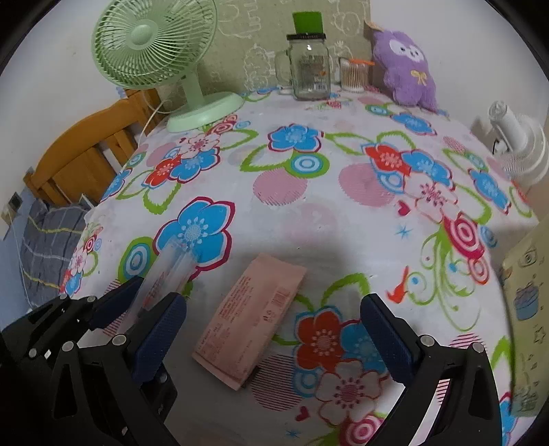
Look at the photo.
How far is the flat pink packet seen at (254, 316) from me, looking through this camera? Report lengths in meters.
0.127
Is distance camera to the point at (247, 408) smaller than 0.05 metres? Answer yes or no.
no
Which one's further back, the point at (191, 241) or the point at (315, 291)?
point at (191, 241)
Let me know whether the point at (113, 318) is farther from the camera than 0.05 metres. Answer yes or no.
yes
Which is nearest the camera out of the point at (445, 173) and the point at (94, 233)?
point at (445, 173)
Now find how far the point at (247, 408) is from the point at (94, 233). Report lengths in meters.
0.284
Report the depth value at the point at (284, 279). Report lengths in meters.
0.141
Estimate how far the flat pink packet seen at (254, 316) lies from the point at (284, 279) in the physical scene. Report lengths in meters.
0.032
